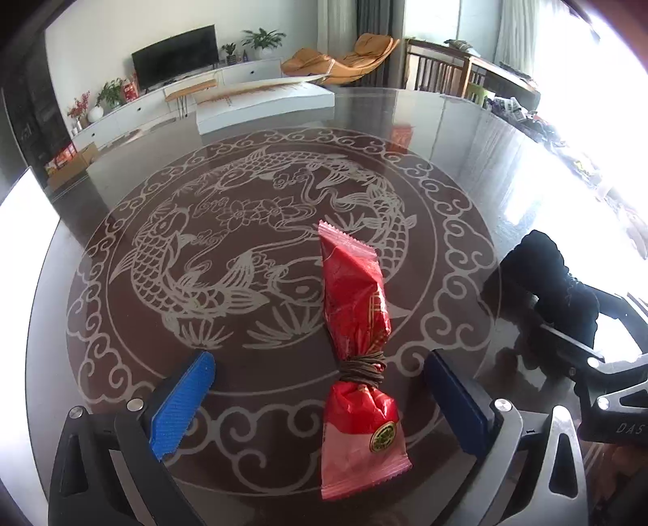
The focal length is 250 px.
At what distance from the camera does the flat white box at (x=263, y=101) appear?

0.232 m

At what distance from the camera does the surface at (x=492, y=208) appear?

0.152 m

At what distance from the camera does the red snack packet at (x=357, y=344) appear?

0.080 m

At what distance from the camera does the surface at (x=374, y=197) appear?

0.152 m

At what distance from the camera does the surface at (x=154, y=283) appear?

0.116 m

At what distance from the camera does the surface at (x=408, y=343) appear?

0.099 m

